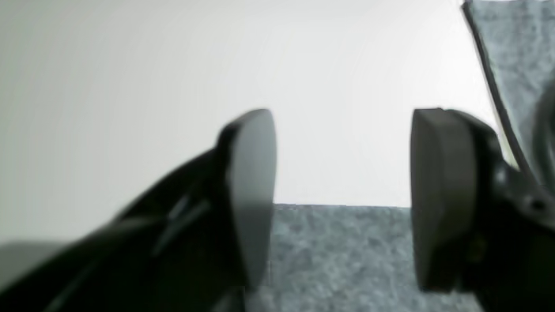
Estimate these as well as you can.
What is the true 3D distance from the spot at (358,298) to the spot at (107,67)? Roughly 20.6 cm.
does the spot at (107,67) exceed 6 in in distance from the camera Yes.
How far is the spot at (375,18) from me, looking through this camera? Roughly 33.3 cm.
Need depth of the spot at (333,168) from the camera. Roughly 27.4 cm.
